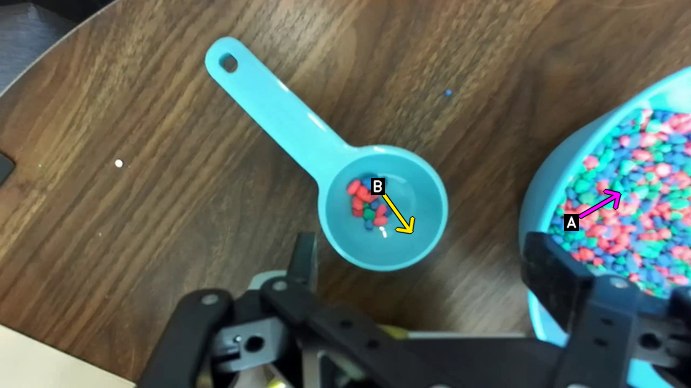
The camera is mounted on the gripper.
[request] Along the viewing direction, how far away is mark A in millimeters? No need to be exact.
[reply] 220 millimeters.
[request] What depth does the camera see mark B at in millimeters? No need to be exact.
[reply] 215 millimeters.
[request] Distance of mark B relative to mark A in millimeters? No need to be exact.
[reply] 119 millimeters.
